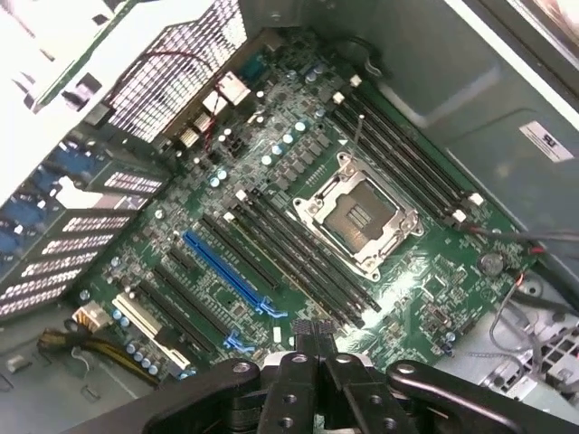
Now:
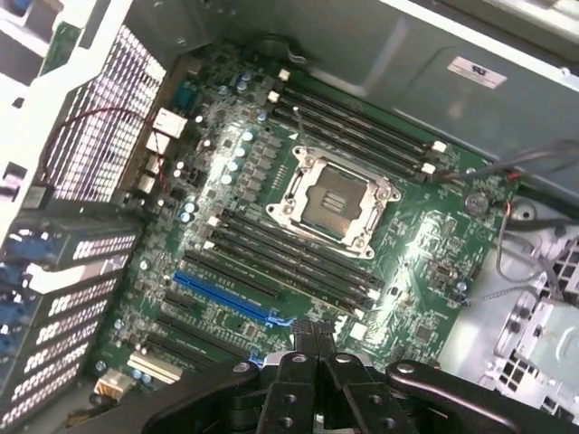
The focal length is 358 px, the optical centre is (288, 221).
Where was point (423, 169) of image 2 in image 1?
[454, 215]
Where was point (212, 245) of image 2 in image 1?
[232, 217]
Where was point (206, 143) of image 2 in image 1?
[259, 119]
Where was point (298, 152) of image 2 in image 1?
[341, 158]
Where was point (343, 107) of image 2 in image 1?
[399, 130]
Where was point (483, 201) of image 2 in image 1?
[499, 263]
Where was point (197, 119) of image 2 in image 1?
[258, 94]
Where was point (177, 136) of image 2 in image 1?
[235, 103]
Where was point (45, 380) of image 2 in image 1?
[33, 290]
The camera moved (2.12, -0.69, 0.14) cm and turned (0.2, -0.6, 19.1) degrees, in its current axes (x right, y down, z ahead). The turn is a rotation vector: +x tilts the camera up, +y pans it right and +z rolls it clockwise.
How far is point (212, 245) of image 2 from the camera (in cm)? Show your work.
Same point in image 1: (232, 217)
Lens distortion: small
With the camera's turn undone = (232, 217) rotated by (-0.2, 0.6, -19.1) degrees = (238, 236)
Shift in x = 238 - 212 = 26 px
Pixels from centre = 238 - 288 = -50 px
Depth = (focal length * move right - pixels from centre * move ahead) / shift = (358 * 2.12 - (-50) * 0.14) / 26 = (758.96 - (-7)) / 26 = 765.96 / 26 = 29.5 cm
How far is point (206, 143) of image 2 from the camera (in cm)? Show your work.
Same point in image 1: (259, 119)
Lens distortion: small
With the camera's turn undone = (259, 119) rotated by (-0.2, 0.6, -19.1) degrees = (231, 135)
Shift in x = 231 - 206 = 25 px
Pixels from centre = 231 - 288 = -57 px
Depth = (focal length * move right - pixels from centre * move ahead) / shift = (358 * 2.12 - (-57) * 0.14) / 25 = (758.96 - (-7.98)) / 25 = 766.94 / 25 = 30.7 cm
